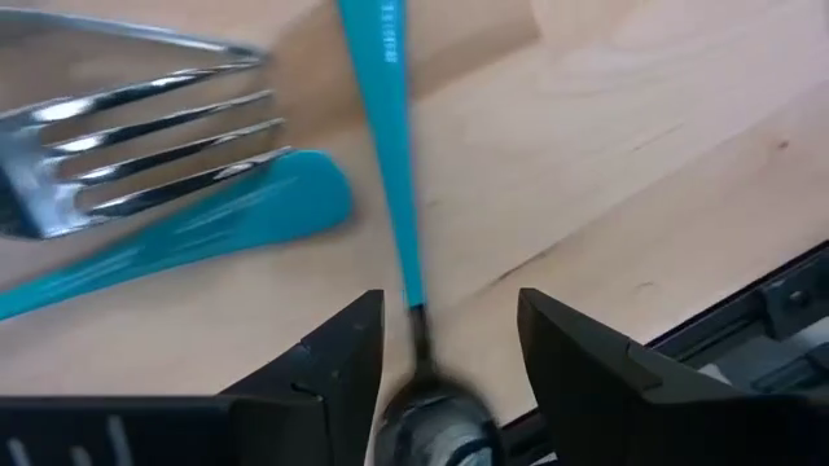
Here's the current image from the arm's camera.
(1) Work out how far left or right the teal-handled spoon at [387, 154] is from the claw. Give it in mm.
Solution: My estimate is 17 millimetres left.
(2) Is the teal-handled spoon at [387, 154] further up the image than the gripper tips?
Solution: Yes.
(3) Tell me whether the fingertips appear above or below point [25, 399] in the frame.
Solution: The fingertips appear above point [25, 399] in the frame.
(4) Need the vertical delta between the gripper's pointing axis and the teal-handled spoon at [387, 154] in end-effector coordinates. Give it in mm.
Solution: Go 39 millimetres up.
